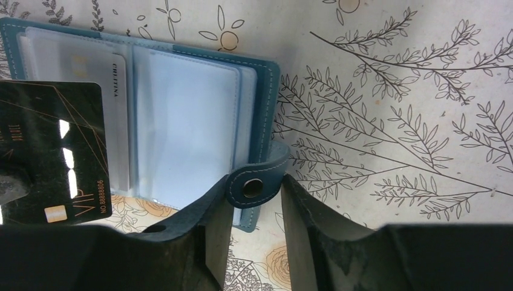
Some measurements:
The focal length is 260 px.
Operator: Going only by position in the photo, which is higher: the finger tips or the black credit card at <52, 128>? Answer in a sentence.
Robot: The black credit card at <52, 128> is higher in the photo.
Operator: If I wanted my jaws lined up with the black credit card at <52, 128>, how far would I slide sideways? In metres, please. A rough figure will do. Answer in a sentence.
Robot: The lateral move that lines the hand up with the black credit card at <52, 128> is 0.09 m left.
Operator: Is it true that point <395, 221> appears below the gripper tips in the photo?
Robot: Yes.
